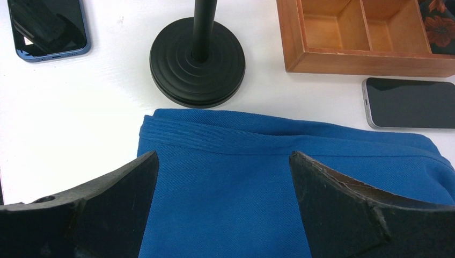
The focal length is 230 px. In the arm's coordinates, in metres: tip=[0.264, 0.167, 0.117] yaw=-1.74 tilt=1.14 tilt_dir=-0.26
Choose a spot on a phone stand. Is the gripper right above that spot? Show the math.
Phone stand: pixel (196, 52)
Spot straight below the gripper: (210, 165)
Error right in the picture: about -0.015 m
Error up in the picture: about 0.120 m
Picture right, in the arm's axes = (cos(yaw), sin(yaw)) = (cos(-1.74), sin(-1.74)) = (-0.168, -0.986)
Picture up, in the arm's axes = (-sin(yaw), cos(yaw)) = (0.986, -0.168)
Move = error right * picture right + error up * picture up = -0.015 * (-0.168, -0.986) + 0.120 * (0.986, -0.168) = (0.121, -0.005) m
New position = tip + move = (0.264, 0.167) + (0.121, -0.005) = (0.385, 0.162) m
Distance to move = sqrt(0.121^2 + (-0.005)^2) = 0.121 m
Lined up (within 0.02 m)? 0.121 >= 0.02, so no
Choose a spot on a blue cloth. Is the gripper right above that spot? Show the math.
Blue cloth: pixel (225, 214)
Spot straight below the gripper: (210, 165)
Error right in the picture: about 0.018 m
Error up in the picture: about -0.045 m
Picture right, in the arm's axes = (cos(yaw), sin(yaw)) = (cos(-1.74), sin(-1.74)) = (-0.168, -0.986)
Picture up, in the arm's axes = (-sin(yaw), cos(yaw)) = (0.986, -0.168)
Move = error right * picture right + error up * picture up = 0.018 * (-0.168, -0.986) + (-0.045) * (0.986, -0.168) = (-0.047, -0.010) m
New position = tip + move = (0.264, 0.167) + (-0.047, -0.010) = (0.217, 0.157) m
Distance to move = sqrt((-0.047)^2 + (-0.010)^2) = 0.048 m
Lined up (within 0.02 m)? 0.048 >= 0.02, so no
